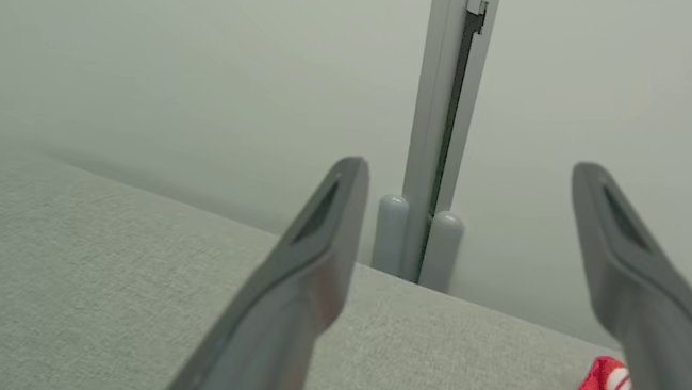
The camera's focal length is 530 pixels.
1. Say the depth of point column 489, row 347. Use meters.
0.331 m
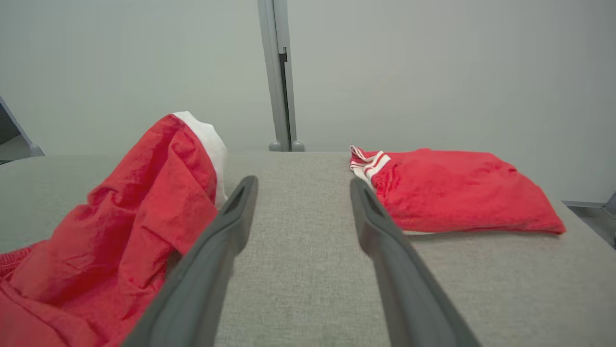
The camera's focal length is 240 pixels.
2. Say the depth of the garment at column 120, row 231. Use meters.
0.205 m
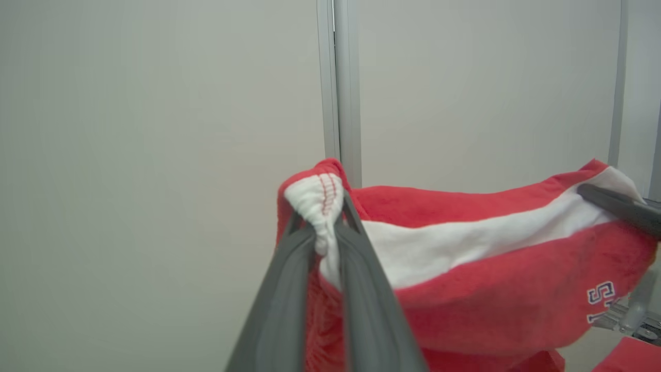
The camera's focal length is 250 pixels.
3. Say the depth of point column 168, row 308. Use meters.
0.358 m
